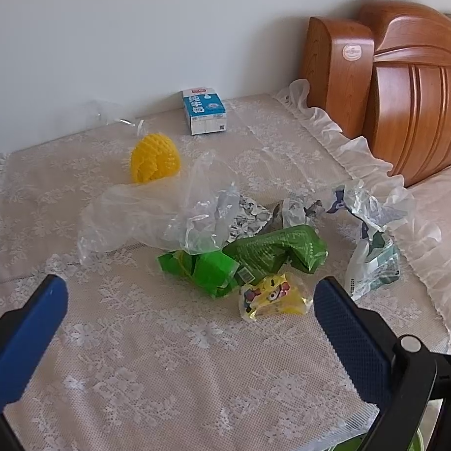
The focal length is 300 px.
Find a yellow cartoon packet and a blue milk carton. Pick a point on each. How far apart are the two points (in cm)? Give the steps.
Yellow cartoon packet: pixel (273, 297), depth ~ 29.1 cm
Blue milk carton: pixel (204, 112), depth ~ 50.6 cm
Gap in the image plane ~ 25.7 cm
Depth gap = 50.6 - 29.1 = 21.5 cm
Total distance = sqrt(gap in the image plane**2 + depth gap**2) = sqrt(25.7**2 + 21.5**2) = 33.5 cm
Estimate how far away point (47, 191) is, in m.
0.448
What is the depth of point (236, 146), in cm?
50.6
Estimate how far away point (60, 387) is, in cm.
25.5
